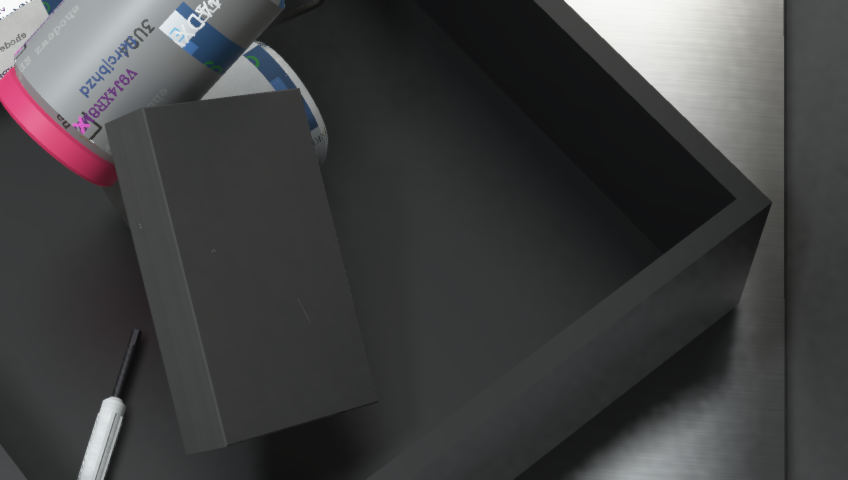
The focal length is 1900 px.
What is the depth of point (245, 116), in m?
0.993
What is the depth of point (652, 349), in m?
1.045
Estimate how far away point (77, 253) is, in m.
1.111
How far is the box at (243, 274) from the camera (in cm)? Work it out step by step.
Physical size ≈ 17.3 cm
Endpoints: (200, 100), (282, 429)
Size in pixels = √((282 - 200)² + (429 - 100)²) = 339 px
Distance from the camera = focal length × physical size / size in pixels = 1900 × 17.3 / 339 = 97.0 cm
